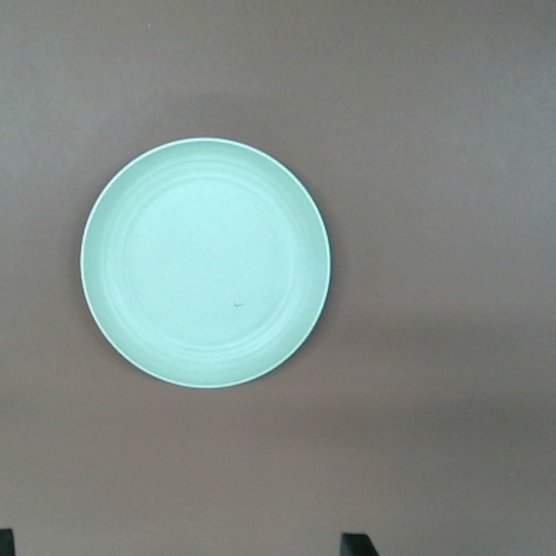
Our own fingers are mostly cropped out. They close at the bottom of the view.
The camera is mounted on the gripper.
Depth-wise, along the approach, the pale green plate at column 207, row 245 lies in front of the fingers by 36 centimetres.
